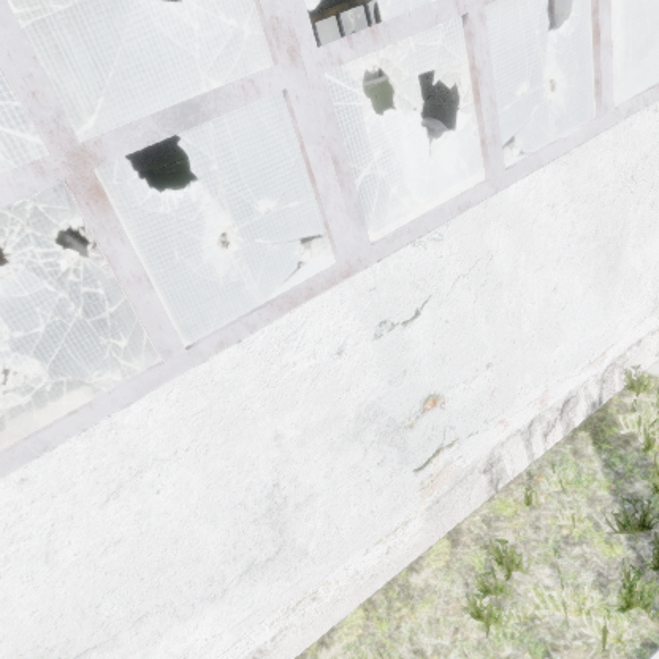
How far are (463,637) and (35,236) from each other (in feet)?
26.4

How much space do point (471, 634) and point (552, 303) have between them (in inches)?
111

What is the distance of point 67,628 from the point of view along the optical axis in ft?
9.24

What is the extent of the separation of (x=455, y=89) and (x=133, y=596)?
13.8m

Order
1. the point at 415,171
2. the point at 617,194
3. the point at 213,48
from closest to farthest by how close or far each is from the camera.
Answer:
the point at 617,194 < the point at 415,171 < the point at 213,48

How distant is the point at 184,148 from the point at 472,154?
1145 centimetres

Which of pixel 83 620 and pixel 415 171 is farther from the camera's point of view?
pixel 415 171

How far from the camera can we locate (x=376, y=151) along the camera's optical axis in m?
13.0

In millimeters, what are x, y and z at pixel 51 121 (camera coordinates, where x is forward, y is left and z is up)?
(2332, 1293, 956)

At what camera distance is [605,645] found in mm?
3499

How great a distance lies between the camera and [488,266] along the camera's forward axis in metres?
4.12

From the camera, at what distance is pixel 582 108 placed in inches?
450

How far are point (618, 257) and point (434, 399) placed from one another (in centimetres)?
238

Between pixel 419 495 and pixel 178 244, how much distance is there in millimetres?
13167

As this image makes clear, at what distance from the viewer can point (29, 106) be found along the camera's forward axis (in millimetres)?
2274

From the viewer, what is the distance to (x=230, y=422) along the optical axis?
10.3ft

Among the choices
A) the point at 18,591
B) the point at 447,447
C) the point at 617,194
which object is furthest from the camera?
the point at 617,194

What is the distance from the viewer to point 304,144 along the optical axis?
3074 millimetres

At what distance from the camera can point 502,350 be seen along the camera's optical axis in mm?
4459

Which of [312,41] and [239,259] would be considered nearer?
[312,41]

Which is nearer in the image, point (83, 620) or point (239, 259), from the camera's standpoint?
point (83, 620)

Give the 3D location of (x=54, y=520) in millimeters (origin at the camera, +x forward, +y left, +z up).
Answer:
(2650, 1555, -1079)

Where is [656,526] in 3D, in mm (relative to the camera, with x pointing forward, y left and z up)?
(4192, -2604, -1601)
